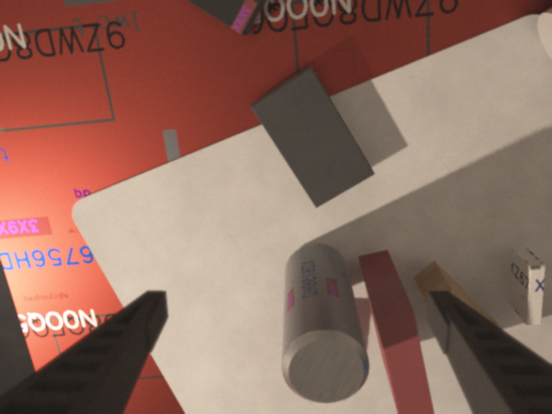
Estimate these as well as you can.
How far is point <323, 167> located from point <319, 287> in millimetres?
about 89 millimetres
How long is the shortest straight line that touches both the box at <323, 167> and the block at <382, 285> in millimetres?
about 62 millimetres
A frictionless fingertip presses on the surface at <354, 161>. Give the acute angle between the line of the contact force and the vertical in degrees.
about 0 deg
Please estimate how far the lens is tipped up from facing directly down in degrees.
about 20 deg
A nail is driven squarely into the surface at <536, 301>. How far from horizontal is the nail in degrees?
about 90 deg
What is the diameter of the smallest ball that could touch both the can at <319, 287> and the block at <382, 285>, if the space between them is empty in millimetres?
about 10 millimetres
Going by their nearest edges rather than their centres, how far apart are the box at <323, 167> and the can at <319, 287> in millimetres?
about 37 millimetres
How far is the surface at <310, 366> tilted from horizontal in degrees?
about 0 deg
